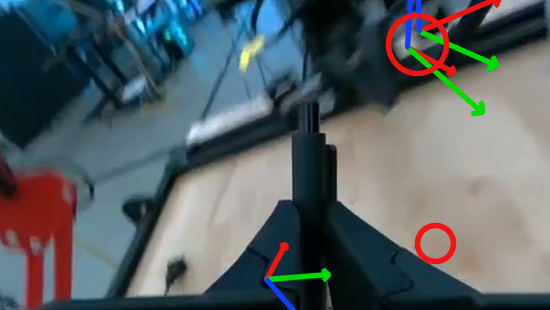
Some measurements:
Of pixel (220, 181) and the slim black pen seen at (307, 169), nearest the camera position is the slim black pen seen at (307, 169).
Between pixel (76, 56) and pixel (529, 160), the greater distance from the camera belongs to pixel (76, 56).
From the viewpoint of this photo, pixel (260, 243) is 8 cm away.
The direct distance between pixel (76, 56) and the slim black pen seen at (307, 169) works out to 473 cm.
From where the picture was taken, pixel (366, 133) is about 52 cm away.
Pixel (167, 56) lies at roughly 458 cm from the camera.
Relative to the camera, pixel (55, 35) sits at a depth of 405 cm.
